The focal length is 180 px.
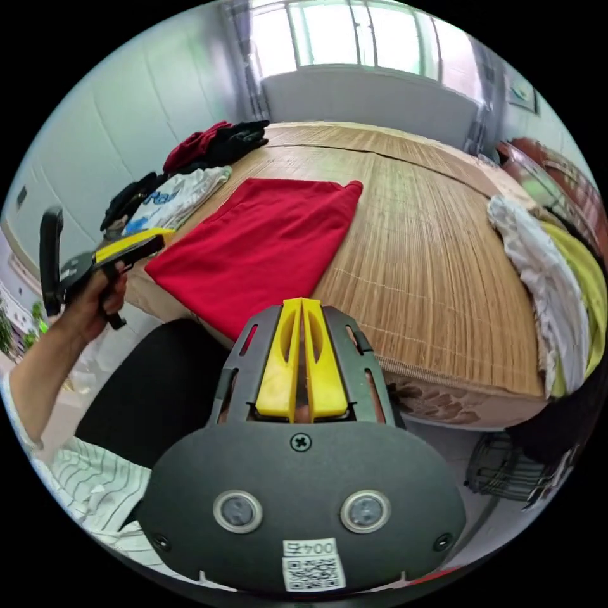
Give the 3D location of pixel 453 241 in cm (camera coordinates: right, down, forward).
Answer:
(31.1, -14.1, 27.8)

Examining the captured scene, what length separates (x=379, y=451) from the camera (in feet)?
0.13

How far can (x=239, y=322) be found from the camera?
0.22m

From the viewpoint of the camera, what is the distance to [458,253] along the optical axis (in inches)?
10.38

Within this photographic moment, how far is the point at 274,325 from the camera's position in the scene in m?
0.10

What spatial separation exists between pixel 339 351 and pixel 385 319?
6.47 inches

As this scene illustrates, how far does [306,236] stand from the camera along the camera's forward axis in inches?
11.15

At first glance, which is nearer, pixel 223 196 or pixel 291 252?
pixel 291 252

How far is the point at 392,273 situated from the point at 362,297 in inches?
2.76

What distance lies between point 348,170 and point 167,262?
526 millimetres

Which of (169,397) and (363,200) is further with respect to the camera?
(363,200)

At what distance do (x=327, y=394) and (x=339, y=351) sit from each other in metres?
0.02

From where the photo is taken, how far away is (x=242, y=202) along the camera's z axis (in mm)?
332

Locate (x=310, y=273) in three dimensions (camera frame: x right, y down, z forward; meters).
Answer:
(0.006, -0.049, 0.247)

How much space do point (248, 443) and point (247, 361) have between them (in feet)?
0.12

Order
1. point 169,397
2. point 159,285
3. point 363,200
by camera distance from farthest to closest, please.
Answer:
point 363,200 > point 159,285 > point 169,397

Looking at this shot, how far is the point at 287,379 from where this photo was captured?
69 mm

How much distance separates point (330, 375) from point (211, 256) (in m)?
0.29

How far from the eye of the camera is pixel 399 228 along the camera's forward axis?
297 mm

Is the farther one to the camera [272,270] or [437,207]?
[437,207]

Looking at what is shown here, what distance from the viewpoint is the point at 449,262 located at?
25.5 cm

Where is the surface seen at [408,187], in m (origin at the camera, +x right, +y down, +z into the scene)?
(0.286, -0.338, 0.374)

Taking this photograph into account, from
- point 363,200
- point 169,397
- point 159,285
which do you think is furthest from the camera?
point 363,200
